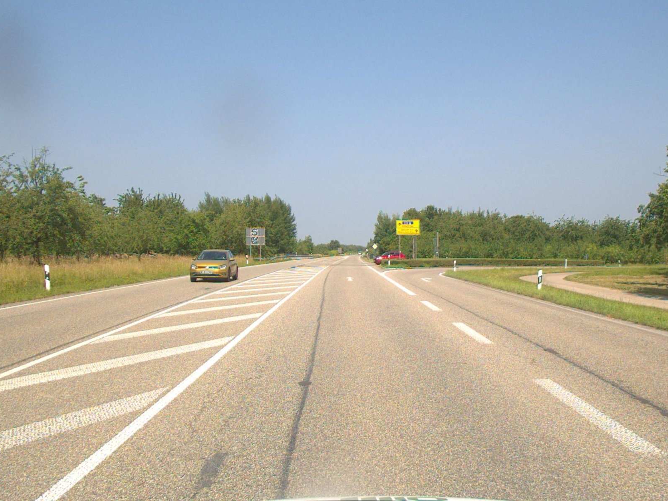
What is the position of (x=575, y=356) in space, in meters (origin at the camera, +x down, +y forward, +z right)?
(1.47, 9.75, 3.53)

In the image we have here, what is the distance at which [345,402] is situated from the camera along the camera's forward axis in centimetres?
678

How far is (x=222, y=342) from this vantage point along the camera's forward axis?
11001 mm

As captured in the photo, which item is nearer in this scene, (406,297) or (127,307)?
(127,307)

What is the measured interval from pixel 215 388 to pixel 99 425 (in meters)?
1.75

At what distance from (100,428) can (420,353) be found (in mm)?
5382

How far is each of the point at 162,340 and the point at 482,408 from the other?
627 cm

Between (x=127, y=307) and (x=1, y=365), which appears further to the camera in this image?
(x=127, y=307)

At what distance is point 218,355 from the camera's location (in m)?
9.64

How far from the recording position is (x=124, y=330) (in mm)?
12521

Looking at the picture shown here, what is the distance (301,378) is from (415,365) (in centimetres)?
175

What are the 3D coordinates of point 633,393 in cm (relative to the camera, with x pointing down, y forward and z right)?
(150, 731, 329)

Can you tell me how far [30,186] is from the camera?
43.7 metres

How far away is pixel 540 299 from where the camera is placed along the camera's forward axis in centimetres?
2125

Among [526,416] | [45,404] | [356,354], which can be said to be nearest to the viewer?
[526,416]

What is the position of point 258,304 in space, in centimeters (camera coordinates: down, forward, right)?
(140, 1826, -204)

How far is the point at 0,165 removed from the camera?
3574cm

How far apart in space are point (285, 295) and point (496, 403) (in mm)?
15652

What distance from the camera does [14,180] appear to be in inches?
1661

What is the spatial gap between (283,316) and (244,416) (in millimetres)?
8779

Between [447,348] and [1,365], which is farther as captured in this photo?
[447,348]

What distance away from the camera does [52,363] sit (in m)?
8.93

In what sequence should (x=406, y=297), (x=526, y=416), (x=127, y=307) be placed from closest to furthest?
(x=526, y=416)
(x=127, y=307)
(x=406, y=297)
